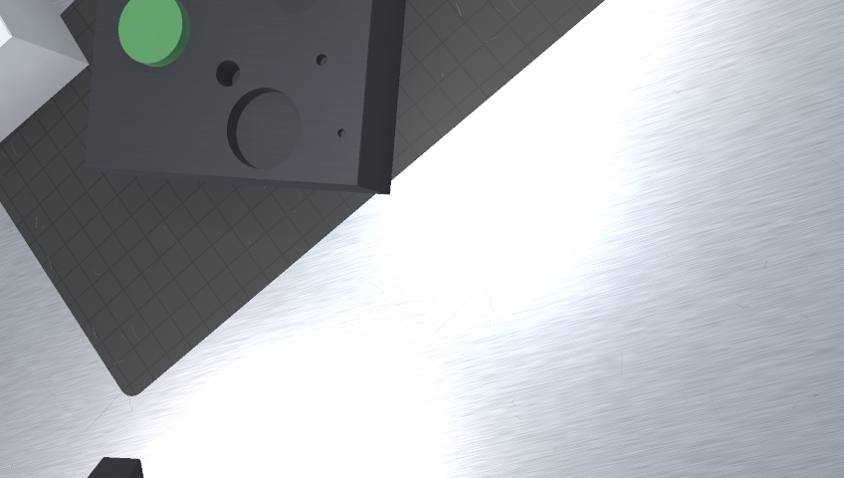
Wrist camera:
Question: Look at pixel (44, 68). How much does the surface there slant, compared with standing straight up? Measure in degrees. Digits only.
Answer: 0

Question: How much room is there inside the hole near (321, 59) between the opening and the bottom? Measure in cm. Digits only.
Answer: 0.6

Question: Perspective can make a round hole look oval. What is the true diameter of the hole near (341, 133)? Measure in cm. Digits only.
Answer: 0.5

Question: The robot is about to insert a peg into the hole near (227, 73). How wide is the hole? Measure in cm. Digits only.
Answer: 1.4

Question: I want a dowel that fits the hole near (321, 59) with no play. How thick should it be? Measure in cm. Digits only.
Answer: 0.6

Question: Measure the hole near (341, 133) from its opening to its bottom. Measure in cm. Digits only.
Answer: 0.4

